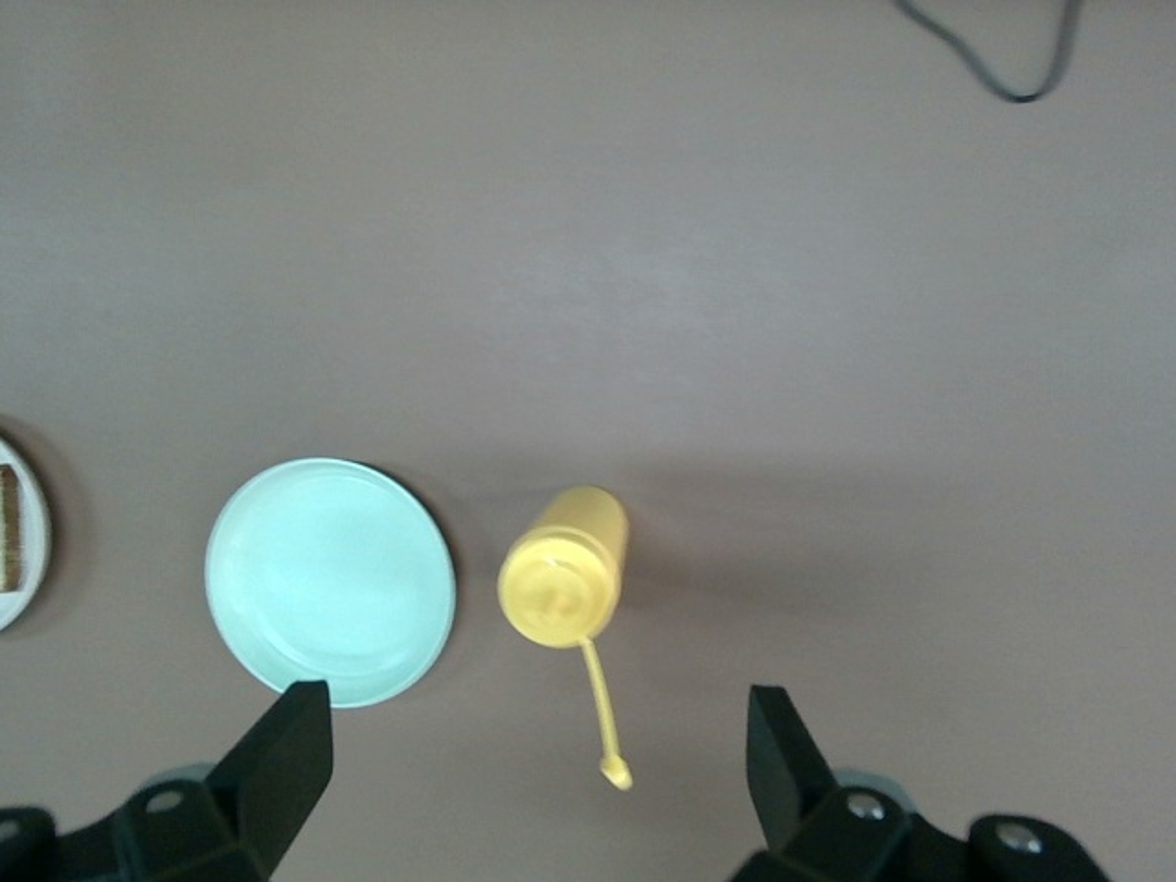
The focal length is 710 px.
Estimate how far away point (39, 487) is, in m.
0.589
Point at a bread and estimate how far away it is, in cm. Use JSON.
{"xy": [10, 487], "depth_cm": 57.8}
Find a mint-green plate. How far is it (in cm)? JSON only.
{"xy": [327, 565], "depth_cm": 56.4}
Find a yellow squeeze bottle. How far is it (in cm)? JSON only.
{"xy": [561, 570], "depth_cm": 37.8}
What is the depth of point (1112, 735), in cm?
52.6
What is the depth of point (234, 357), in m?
0.561
